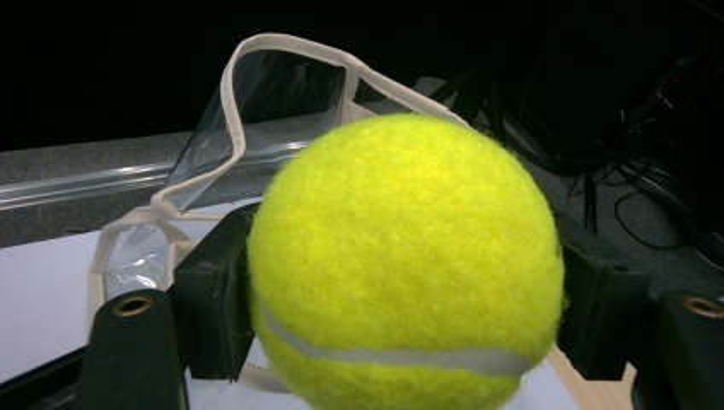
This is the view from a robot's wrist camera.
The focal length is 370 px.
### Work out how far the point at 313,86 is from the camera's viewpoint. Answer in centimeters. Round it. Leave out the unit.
28

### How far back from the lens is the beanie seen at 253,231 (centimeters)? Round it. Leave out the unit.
not in this picture

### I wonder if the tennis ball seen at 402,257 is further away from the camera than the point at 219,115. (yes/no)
no

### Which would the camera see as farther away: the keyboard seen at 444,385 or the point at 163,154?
not visible

